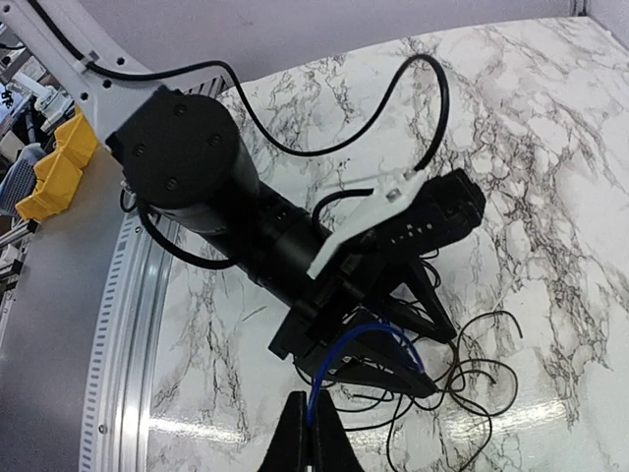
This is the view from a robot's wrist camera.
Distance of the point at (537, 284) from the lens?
0.233 m

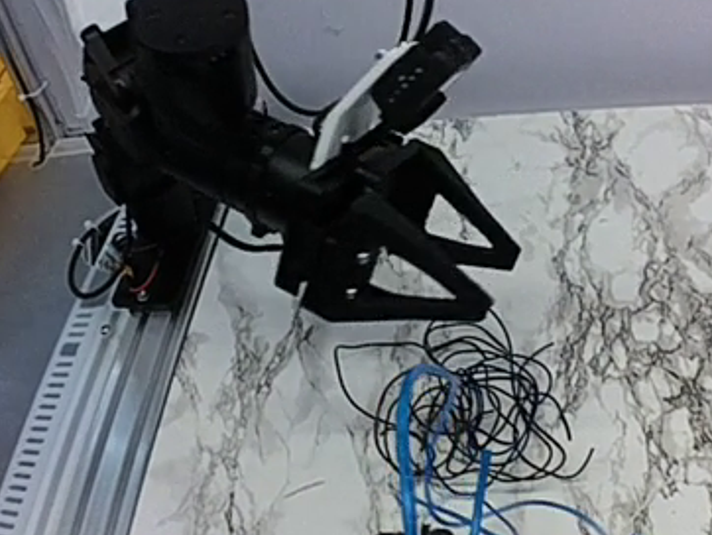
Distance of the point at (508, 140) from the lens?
0.656 m

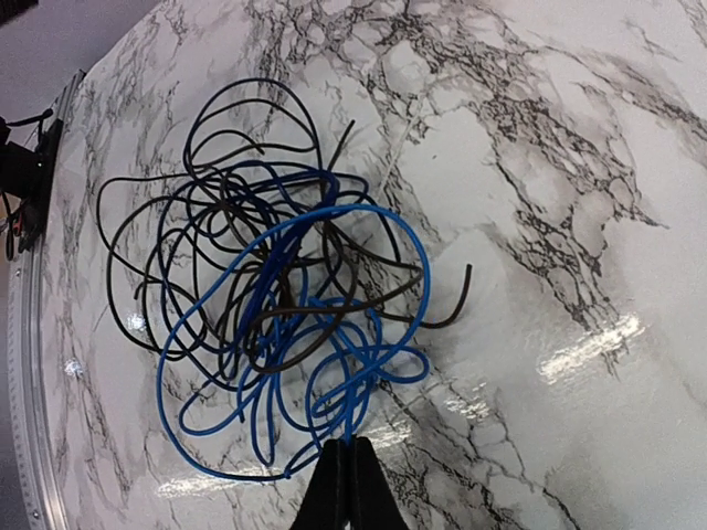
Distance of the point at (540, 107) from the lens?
0.139 m

